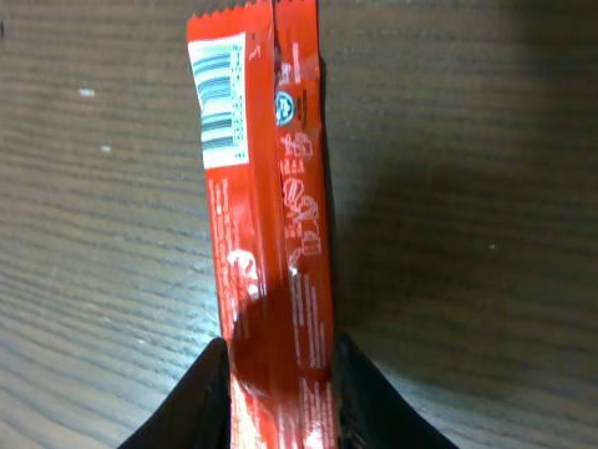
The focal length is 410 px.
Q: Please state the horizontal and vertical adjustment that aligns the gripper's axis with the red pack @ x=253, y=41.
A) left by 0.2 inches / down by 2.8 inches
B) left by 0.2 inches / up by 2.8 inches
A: B
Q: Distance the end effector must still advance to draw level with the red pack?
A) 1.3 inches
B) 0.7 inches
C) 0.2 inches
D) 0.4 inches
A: A
